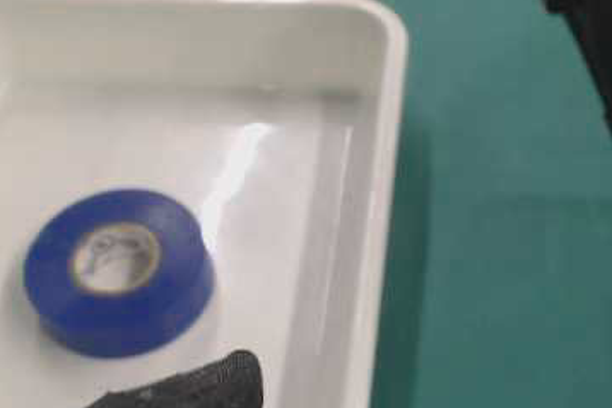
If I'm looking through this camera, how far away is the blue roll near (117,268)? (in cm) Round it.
47 centimeters
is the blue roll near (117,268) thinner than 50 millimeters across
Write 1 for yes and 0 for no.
0
